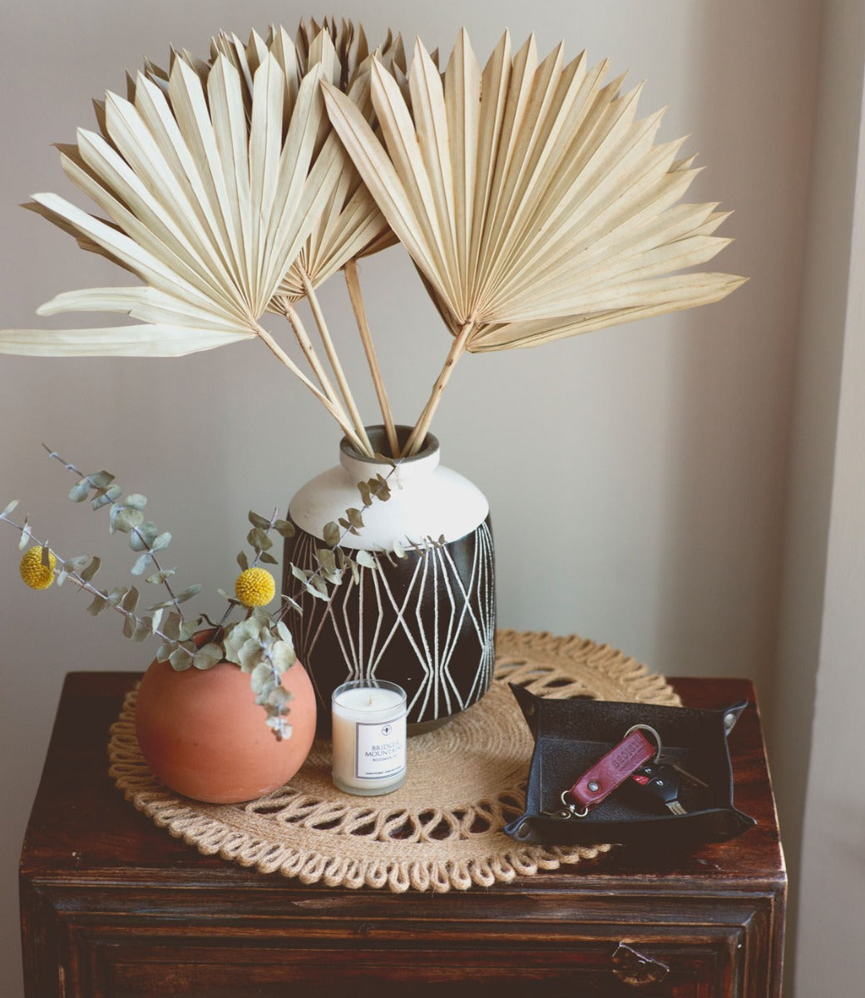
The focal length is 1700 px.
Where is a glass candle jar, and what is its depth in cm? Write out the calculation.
Position in the image: (368, 737)
Endpoints: (368, 679), (368, 795)
Size in the image = 795 - 679 = 116 px
True size ~ 8.0 cm
Depth = focal length * true size / size in the image = 1700 * 8.0 / 116 = 117.2 cm
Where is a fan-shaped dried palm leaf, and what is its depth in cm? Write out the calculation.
Position in the image: (530, 199)
Endpoints: (326, 88), (719, 298)
Size in the image = sqrt((719 - 326)**2 + (298 - 88)**2) = 446 px
True size ~ 30.0 cm
Depth = focal length * true size / size in the image = 1700 * 30.0 / 446 = 114.3 cm
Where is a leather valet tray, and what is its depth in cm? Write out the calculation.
Position in the image: (630, 802)
Endpoints: (531, 763), (733, 783)
Size in the image = sqrt((733 - 531)**2 + (783 - 763)**2) = 203 px
True size ~ 14.3 cm
Depth = focal length * true size / size in the image = 1700 * 14.3 / 203 = 119.8 cm
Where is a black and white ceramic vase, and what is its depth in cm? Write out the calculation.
Position in the image: (406, 592)
Endpoints: (373, 427), (424, 727)
Size in the image = sqrt((424 - 373)**2 + (727 - 427)**2) = 304 px
True size ~ 21.5 cm
Depth = focal length * true size / size in the image = 1700 * 21.5 / 304 = 120.2 cm
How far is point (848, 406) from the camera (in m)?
1.277
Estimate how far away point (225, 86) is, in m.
1.092
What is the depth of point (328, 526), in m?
1.172
